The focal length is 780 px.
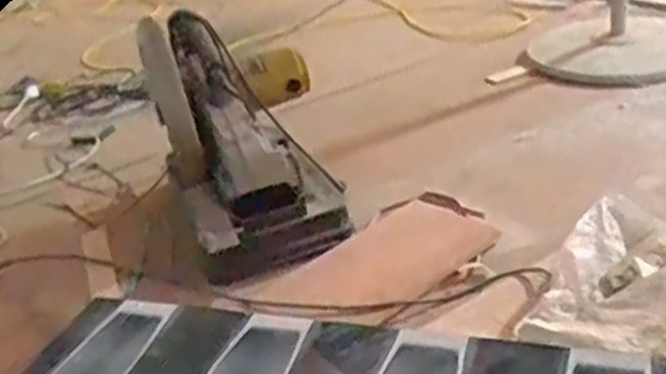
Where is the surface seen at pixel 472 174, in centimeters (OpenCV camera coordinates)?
(27.5, -2.4, 153.6)

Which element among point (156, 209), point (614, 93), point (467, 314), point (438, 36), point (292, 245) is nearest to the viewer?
point (467, 314)

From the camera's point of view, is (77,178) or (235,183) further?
(77,178)

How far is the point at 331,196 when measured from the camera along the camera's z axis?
1301 millimetres

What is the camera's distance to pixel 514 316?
3.546ft

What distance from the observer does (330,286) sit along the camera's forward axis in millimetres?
1184

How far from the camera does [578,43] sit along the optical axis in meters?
1.943

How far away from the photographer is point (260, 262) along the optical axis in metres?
1.224

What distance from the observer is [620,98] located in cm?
166.3

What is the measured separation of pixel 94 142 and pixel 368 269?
0.947 meters

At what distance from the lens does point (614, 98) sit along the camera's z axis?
5.500 feet

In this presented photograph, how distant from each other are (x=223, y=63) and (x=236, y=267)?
1.067 ft

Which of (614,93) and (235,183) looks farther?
(614,93)

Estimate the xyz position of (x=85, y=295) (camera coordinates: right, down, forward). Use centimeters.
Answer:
(-41.4, 18.2, 129.6)

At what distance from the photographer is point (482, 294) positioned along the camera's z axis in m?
1.139

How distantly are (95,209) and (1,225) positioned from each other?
0.181 m

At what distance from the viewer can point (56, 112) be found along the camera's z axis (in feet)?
6.812

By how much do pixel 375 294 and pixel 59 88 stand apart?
4.665 ft

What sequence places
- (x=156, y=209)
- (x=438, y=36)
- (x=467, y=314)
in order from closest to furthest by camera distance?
(x=467, y=314), (x=156, y=209), (x=438, y=36)

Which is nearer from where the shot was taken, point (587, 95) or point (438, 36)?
point (587, 95)

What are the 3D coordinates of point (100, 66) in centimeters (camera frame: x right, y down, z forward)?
(-71.1, -37.0, 238.1)

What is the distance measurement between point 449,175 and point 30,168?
931 millimetres

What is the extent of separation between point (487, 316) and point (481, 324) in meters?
0.018
